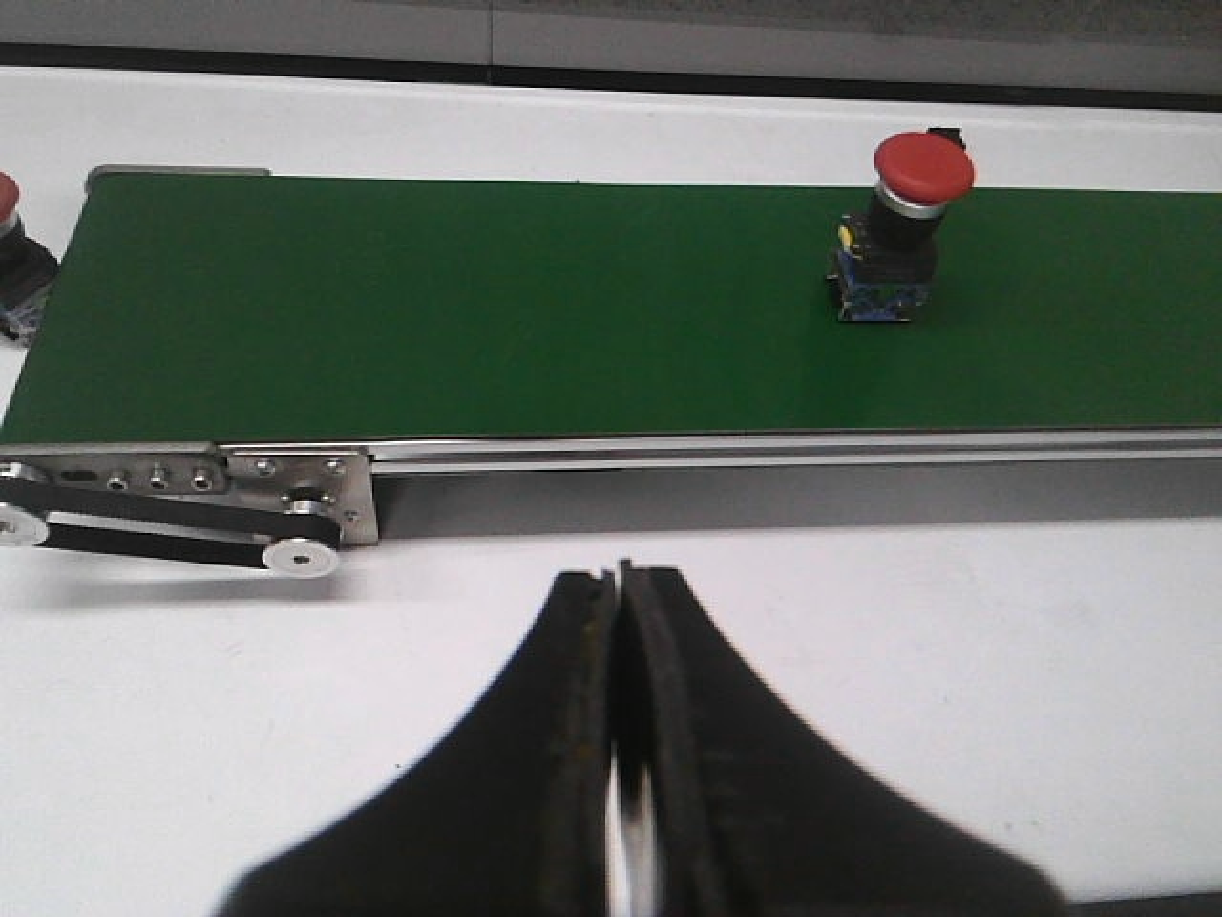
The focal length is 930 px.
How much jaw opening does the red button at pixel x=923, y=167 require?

About 1.4 inches.

